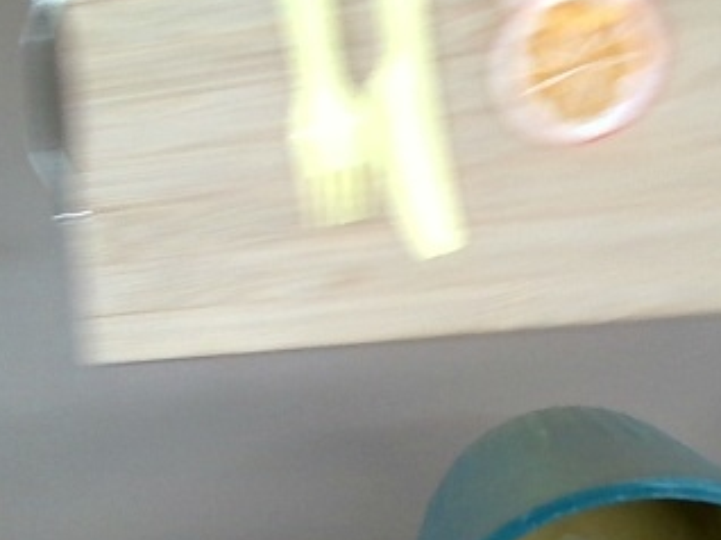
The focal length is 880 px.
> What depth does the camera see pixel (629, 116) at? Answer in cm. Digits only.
32
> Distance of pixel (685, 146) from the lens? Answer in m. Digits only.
0.32
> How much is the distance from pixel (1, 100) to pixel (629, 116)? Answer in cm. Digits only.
26
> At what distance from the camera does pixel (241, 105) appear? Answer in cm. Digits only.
36
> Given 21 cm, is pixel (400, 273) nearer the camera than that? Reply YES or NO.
NO
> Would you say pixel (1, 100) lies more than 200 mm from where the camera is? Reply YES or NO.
YES
